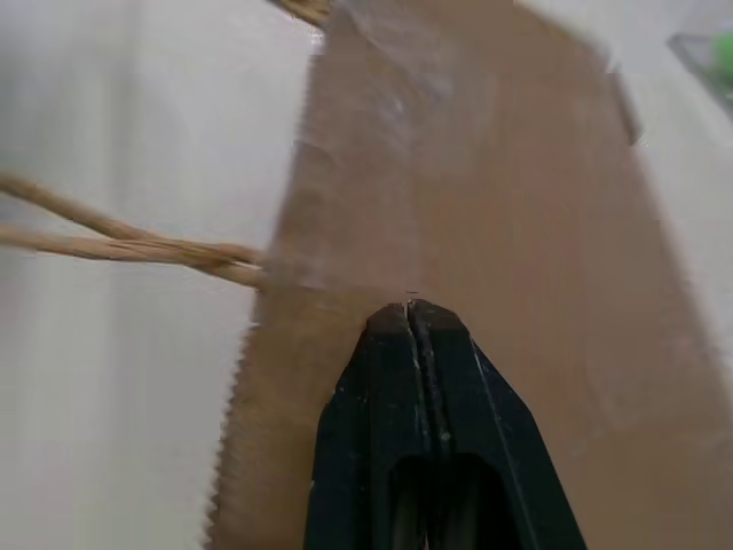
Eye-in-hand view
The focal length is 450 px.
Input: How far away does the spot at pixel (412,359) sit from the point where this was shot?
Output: about 70mm
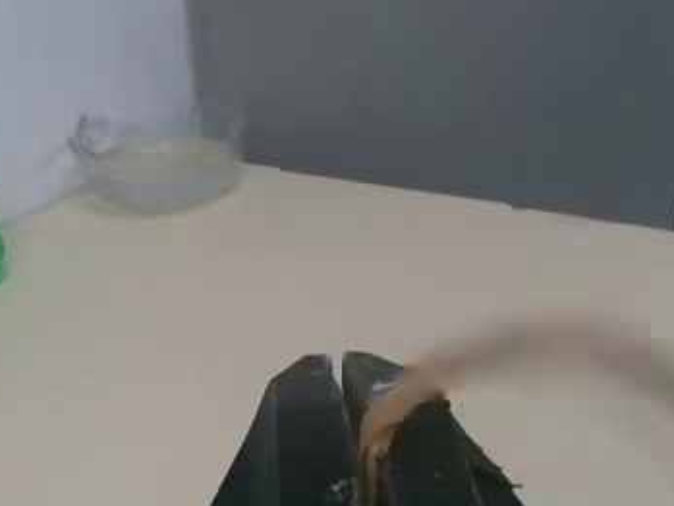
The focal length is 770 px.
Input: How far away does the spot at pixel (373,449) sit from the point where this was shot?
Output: about 70mm
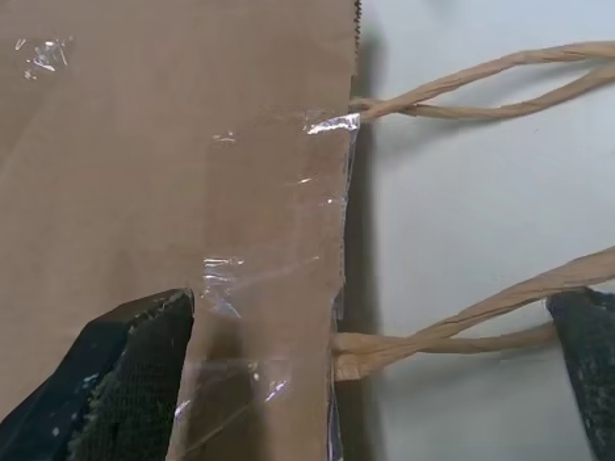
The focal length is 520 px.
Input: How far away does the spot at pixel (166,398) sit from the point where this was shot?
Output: about 85mm
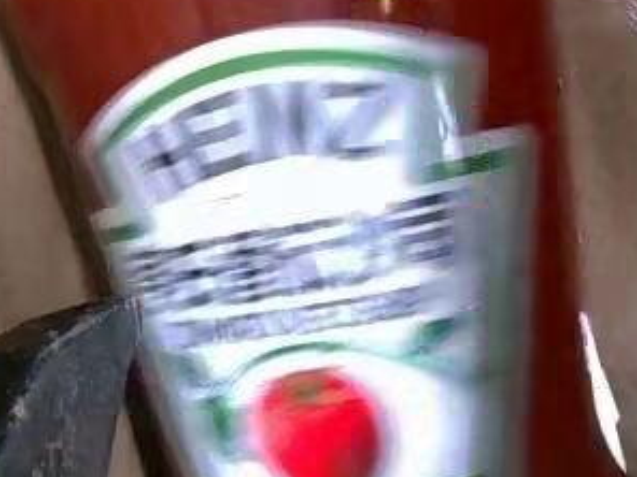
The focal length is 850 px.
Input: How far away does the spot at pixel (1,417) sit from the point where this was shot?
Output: about 69mm
